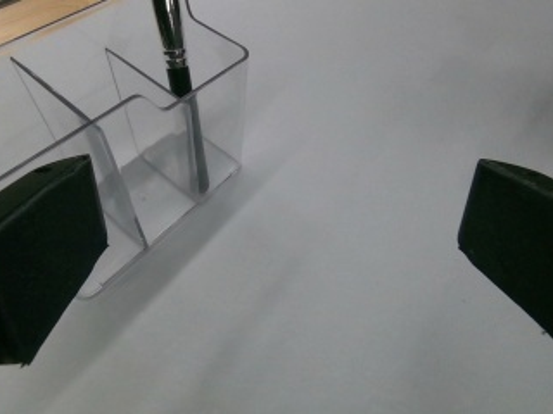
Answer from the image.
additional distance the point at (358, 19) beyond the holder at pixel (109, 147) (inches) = 8.9
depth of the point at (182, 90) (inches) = 7.7
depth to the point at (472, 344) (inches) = 7.9
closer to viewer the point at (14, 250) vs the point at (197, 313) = point at (14, 250)
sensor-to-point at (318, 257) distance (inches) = 8.6
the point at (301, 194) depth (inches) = 9.6
